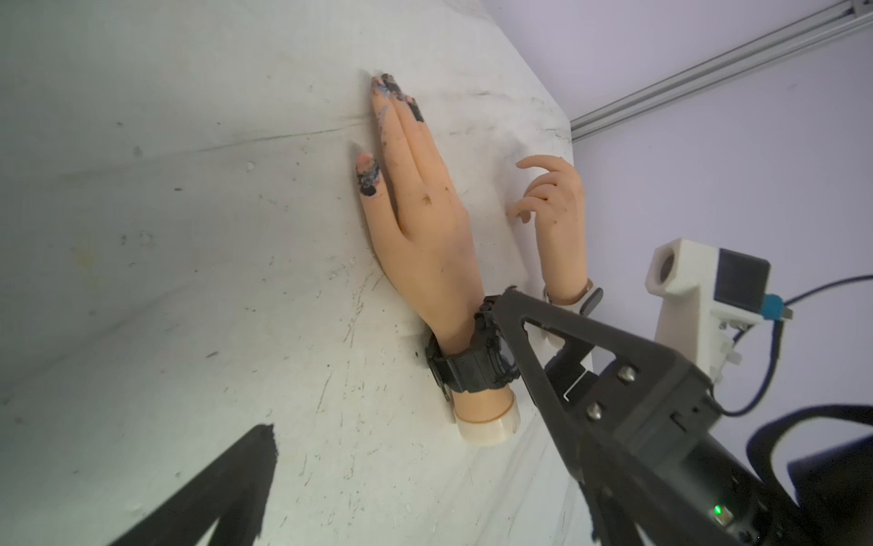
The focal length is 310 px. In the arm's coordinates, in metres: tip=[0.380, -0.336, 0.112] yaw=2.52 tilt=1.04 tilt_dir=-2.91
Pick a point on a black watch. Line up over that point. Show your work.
Black watch: pixel (477, 370)
Where the gripper would land: (293, 406)
Gap right in the image: about 0.105 m
Gap up in the image: about 0.011 m
Image right, in the arm's axes = (cos(yaw), sin(yaw)) = (cos(2.52), sin(2.52)) = (-0.813, 0.582)
Image up, in the arm's axes = (-sin(yaw), cos(yaw)) = (-0.582, -0.813)
Move = gap right * image right + gap up * image up = 0.105 * (-0.813, 0.582) + 0.011 * (-0.582, -0.813) = (-0.092, 0.052) m
New position = tip + move = (0.380, -0.336) + (-0.092, 0.052) = (0.288, -0.284) m
Distance to move = sqrt((-0.092)^2 + 0.052^2) = 0.106 m
Lined up already (within 0.02 m)? 0.106 >= 0.02, so no
